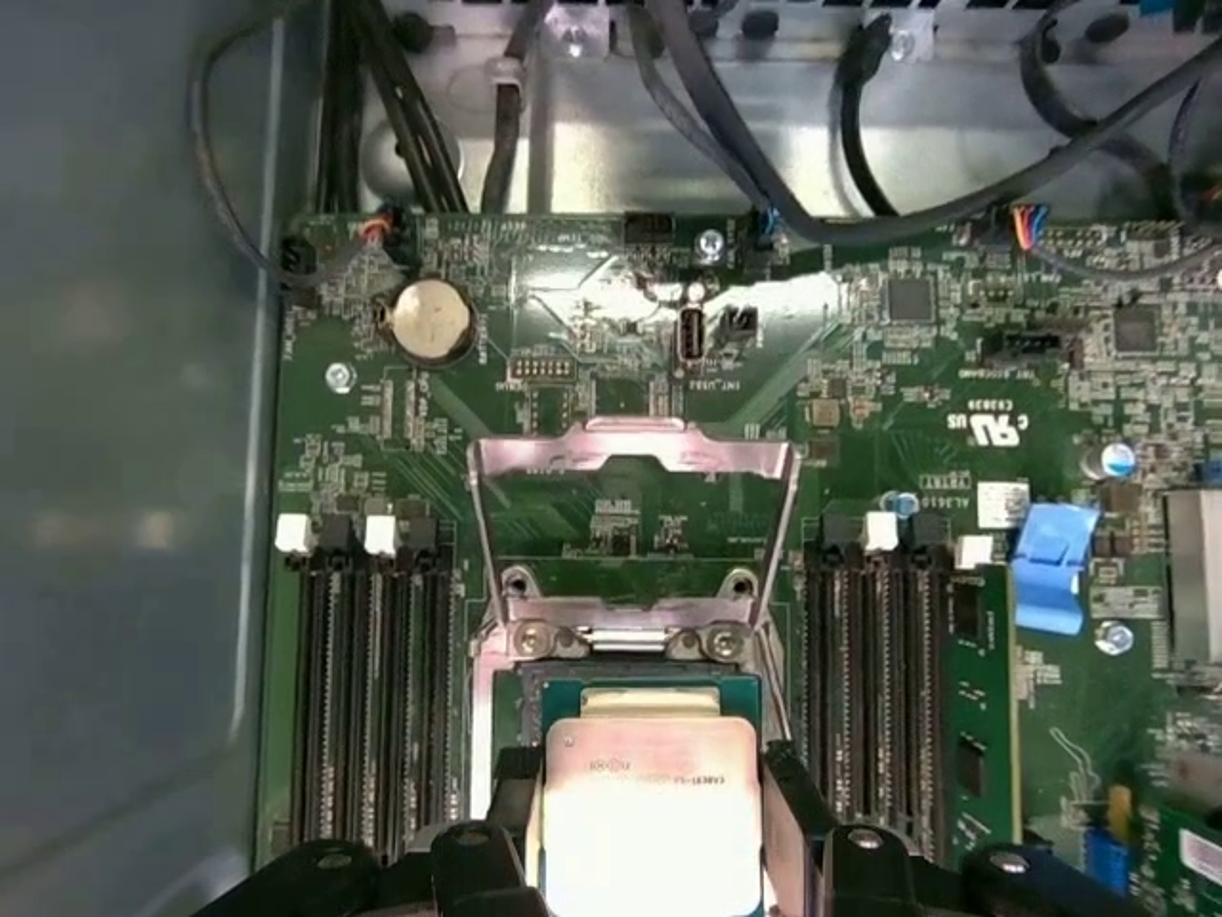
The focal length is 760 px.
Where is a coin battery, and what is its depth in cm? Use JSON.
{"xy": [434, 321], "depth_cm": 18.8}
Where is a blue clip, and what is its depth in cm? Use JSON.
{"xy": [1053, 564], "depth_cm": 18.4}
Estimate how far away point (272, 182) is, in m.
0.191
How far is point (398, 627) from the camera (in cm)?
18.5
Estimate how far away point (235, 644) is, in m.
0.179
